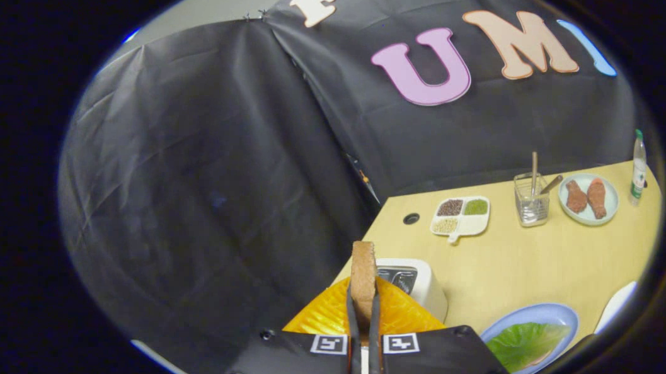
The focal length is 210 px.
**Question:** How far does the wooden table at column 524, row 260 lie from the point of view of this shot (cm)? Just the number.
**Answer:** 27.0

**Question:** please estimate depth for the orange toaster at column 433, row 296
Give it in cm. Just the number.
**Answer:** 23.0

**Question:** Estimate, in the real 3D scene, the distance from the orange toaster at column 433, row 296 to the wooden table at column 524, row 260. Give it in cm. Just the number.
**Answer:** 26.9

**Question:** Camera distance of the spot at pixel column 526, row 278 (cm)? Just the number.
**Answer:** 23.1

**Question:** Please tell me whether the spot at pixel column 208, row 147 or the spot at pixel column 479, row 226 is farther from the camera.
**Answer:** spot at pixel column 208, row 147

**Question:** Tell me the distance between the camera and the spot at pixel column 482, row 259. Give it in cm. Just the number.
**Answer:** 35.4

